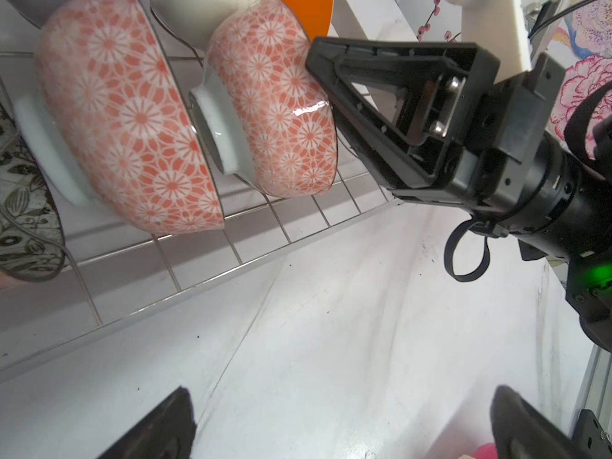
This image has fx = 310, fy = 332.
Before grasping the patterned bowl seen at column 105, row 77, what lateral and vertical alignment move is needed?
Left by 8.5 centimeters, up by 8.5 centimeters

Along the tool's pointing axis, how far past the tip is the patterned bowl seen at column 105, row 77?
6.1 centimeters

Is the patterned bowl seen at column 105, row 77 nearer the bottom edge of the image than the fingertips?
No

